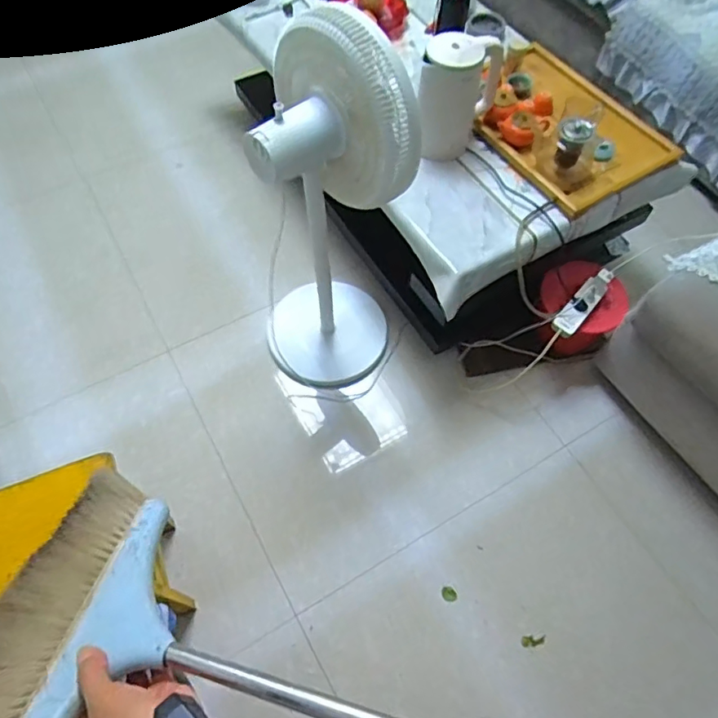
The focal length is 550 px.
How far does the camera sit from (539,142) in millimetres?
1305

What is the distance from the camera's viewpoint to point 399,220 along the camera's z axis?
1292mm

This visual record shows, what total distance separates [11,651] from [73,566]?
88 millimetres

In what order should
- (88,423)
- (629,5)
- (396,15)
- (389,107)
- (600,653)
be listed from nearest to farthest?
(389,107), (600,653), (88,423), (396,15), (629,5)

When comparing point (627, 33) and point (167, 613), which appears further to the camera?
point (627, 33)

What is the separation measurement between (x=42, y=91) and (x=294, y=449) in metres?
1.747

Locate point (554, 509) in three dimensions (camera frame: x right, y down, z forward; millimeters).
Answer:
(498, 384, 1395)

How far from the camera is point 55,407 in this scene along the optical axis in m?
1.440

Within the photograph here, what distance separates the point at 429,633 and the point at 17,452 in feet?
3.599

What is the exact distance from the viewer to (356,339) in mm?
1559

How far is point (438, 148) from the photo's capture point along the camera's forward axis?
4.348ft

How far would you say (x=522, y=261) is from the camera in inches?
48.86

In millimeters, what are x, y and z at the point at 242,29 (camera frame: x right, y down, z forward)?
(-342, -969, 1610)

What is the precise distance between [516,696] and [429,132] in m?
1.283

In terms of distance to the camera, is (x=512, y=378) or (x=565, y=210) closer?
(x=565, y=210)

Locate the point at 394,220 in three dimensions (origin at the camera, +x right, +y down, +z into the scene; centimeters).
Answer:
(8.5, -33.0, 130.4)

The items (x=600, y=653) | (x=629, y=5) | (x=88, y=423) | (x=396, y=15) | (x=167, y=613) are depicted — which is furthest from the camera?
(x=629, y=5)

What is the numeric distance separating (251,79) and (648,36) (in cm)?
133.4

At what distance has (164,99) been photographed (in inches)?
79.87

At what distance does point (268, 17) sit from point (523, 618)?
1776 millimetres

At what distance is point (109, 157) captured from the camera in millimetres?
1935

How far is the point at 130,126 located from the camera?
6.573ft

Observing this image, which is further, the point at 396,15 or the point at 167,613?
the point at 396,15
